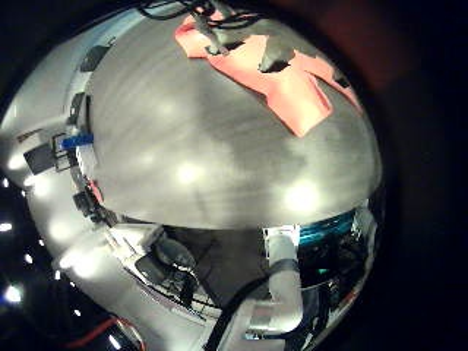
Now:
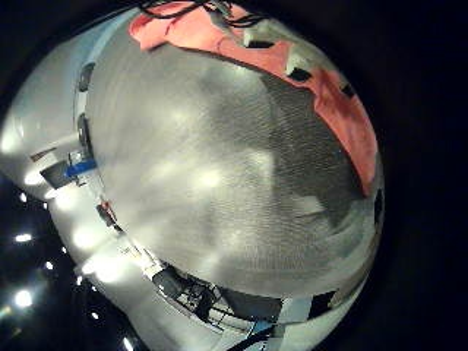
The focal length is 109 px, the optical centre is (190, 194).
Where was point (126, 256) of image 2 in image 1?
[103, 249]
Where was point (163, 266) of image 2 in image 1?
[145, 252]
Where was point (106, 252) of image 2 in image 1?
[83, 244]
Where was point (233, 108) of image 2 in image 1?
[234, 104]
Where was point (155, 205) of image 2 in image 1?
[171, 159]
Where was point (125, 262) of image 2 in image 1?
[101, 256]
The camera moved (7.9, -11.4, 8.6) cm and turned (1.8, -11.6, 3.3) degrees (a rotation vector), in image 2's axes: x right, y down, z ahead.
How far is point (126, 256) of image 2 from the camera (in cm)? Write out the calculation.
In image 1: (103, 249)
Lens distortion: too large to triangulate
Estimated depth ≈ 393.9 cm
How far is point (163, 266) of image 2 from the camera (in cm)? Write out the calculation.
In image 1: (145, 252)
Lens distortion: too large to triangulate
Estimated depth ≈ 116.6 cm
